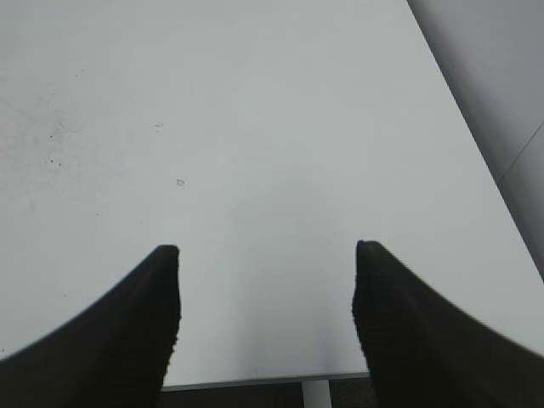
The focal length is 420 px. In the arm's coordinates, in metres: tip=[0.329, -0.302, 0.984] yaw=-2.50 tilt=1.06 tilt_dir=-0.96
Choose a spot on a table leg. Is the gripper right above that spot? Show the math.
Table leg: at (316, 394)
Spot straight below the gripper: (248, 406)
Error right in the image ≈ 0.055 m
Error up in the image ≈ 0.013 m
Image right, in the arm's axes = (cos(yaw), sin(yaw)) = (cos(-2.50), sin(-2.50)) = (-0.801, -0.598)
Image up, in the arm's axes = (-sin(yaw), cos(yaw)) = (0.598, -0.801)
Move = error right * image right + error up * image up = 0.055 * (-0.801, -0.598) + 0.013 * (0.598, -0.801) = (-0.036, -0.043) m
Goal = tip + move = (0.329, -0.302) + (-0.036, -0.043) = (0.293, -0.345) m
Distance to move = sqrt((-0.036)^2 + (-0.043)^2) = 0.056 m
Lined up (within 0.02 m)? 0.056 >= 0.02, so no
